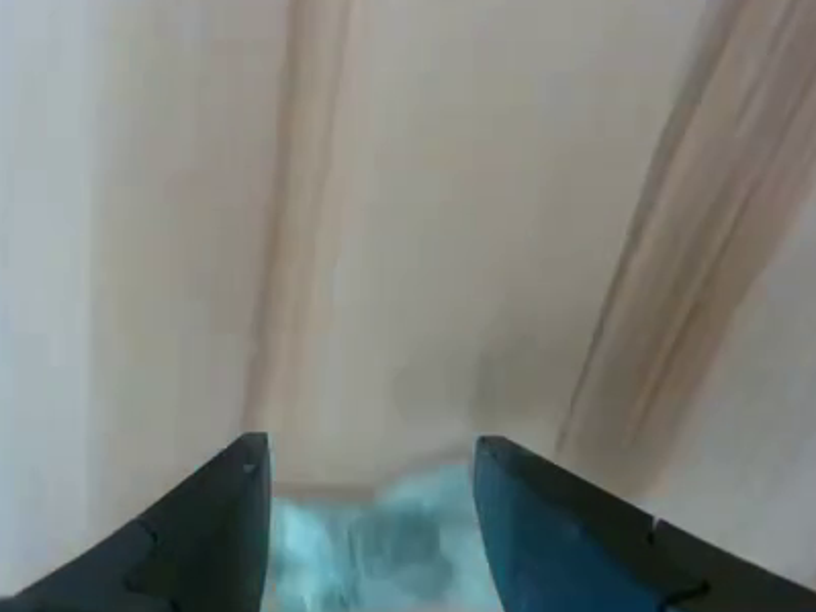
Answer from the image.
1. Figure out if the end effector must move up or down in its own image frame to point at the blurred green packet at column 360, row 557.
down
2. Sideways, where's the blurred green packet at column 360, row 557 compared to the fingertips (cm)? Number only. Count right as positive.
-0.1
3. In gripper-forward terms, how far away is the blurred green packet at column 360, row 557 from the tips (cm)? Number only.
1.2
